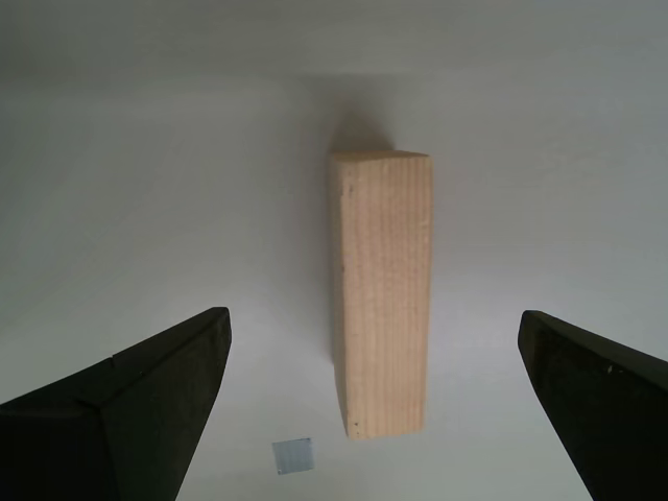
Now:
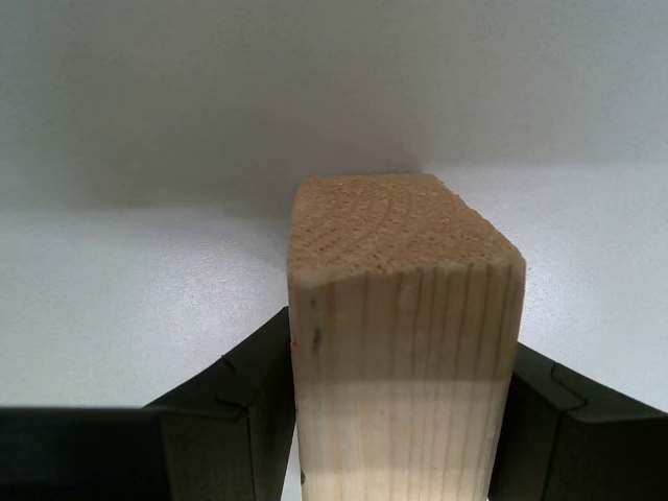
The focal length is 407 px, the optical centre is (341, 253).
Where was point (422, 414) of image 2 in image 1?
[375, 235]
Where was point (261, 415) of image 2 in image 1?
on the gripper
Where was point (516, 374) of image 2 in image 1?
on the gripper
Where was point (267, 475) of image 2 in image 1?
on the gripper
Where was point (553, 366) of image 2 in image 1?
on the gripper
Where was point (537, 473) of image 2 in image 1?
on the gripper
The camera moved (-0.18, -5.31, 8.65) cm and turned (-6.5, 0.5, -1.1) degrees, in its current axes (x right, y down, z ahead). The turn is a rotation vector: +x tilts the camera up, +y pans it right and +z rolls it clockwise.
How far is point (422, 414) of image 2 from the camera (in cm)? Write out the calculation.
In image 1: (375, 235)
Lens distortion: small
With the camera's turn undone = (375, 235) rotated by (6.5, -0.5, 1.1) degrees = (373, 189)
Shift in y = 189 − 414 = -225 px
Pixels from centre = 189 − 253 = -64 px
Depth = (focal length × move down − pixels from centre × move ahead) ÷ shift = (407 × (-5.31) − (-64) × 8.65) ÷ (-225) = (-2161.17 − (-553.6)) ÷ (-225) = -1607.57 ÷ (-225) = 7.1 cm
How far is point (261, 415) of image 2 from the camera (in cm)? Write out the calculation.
In image 1: it moves with the camera, so can't triangulate
Estimated depth ≈ 6.4 cm
